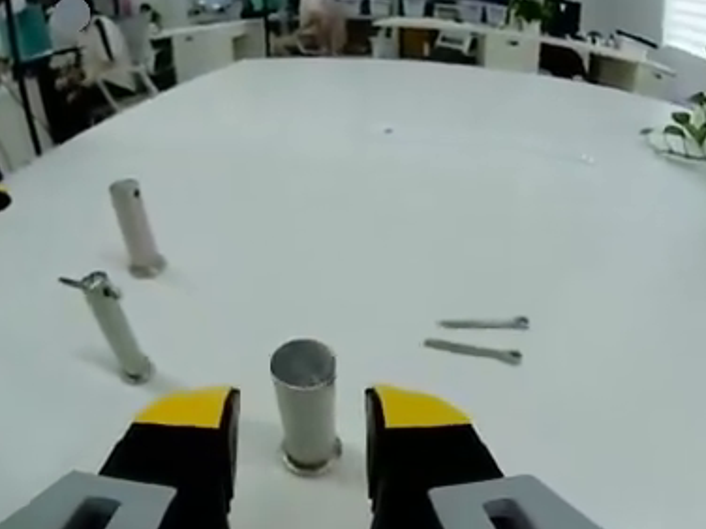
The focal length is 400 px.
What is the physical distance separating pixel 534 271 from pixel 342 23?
14.723 feet

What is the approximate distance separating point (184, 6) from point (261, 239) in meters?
6.096

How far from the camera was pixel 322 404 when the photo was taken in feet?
0.390

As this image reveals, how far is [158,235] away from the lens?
0.279 metres

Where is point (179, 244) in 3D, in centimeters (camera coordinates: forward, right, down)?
(27.1, -12.6, -1.3)

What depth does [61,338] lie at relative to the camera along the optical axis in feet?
0.615

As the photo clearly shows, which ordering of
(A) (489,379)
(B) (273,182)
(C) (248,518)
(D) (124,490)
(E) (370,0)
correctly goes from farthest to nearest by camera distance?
(E) (370,0) → (B) (273,182) → (A) (489,379) → (C) (248,518) → (D) (124,490)

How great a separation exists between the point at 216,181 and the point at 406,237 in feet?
0.625

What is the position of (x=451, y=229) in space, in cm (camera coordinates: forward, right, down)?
(29.4, 7.5, -2.5)

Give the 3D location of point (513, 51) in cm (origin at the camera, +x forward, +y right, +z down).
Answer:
(236.1, 119.5, -143.4)

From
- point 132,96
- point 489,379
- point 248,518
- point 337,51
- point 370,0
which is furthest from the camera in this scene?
point 370,0

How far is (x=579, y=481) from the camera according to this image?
0.446ft

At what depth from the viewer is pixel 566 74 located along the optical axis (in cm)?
310.3

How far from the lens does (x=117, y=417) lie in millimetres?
155

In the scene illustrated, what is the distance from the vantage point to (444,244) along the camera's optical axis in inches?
10.90

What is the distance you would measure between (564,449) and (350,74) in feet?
2.594

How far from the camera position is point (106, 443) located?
143 millimetres

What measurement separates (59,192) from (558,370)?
1.536ft

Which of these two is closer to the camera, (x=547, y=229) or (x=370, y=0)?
(x=547, y=229)

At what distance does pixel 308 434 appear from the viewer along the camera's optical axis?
0.423 feet

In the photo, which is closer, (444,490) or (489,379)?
(444,490)

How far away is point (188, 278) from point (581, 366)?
24.1 centimetres

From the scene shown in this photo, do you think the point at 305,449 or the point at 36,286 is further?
the point at 36,286
